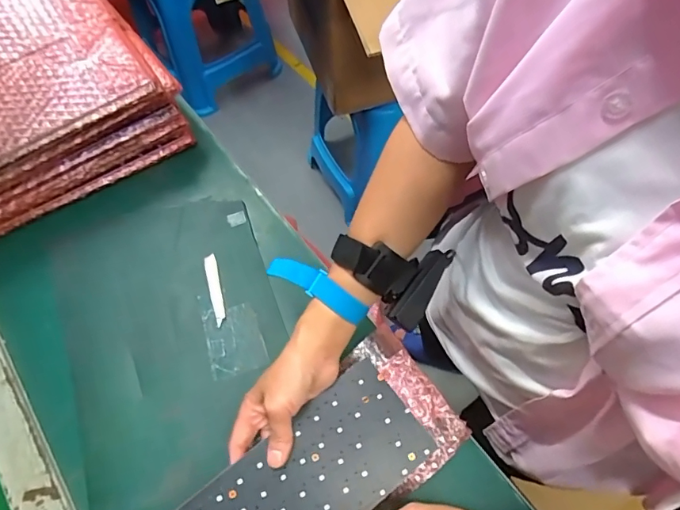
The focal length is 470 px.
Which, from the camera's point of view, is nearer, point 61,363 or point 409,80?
point 409,80

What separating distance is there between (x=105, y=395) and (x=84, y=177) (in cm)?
24.7

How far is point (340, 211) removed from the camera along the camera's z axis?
1.474 m

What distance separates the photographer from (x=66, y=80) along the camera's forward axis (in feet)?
1.589

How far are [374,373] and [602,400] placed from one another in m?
0.173

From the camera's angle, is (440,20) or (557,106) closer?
(557,106)

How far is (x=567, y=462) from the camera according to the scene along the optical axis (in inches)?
14.88

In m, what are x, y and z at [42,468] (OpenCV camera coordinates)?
(-0.257, 0.185, 0.407)

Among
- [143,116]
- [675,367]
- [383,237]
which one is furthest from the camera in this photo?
[143,116]

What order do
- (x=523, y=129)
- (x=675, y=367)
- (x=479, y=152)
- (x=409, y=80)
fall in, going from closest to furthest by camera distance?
(x=675, y=367) < (x=523, y=129) < (x=479, y=152) < (x=409, y=80)

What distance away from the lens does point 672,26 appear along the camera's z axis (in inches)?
6.72

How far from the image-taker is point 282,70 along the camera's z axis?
1716 millimetres

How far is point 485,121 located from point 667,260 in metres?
0.110

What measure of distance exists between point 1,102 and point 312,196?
102.2 centimetres

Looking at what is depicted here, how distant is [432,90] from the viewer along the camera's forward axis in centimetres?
30.0

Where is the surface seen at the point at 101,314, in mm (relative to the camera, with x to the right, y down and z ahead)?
(-240, 60, 472)

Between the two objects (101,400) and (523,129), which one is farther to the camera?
(101,400)

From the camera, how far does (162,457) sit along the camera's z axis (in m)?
0.404

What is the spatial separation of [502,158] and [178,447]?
0.352 m

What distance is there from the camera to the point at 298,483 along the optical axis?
0.373m

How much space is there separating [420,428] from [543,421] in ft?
0.325

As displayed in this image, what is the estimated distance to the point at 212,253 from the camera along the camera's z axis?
50.6 centimetres

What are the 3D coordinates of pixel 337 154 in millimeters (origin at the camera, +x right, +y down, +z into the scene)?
(-9, -340, 1598)
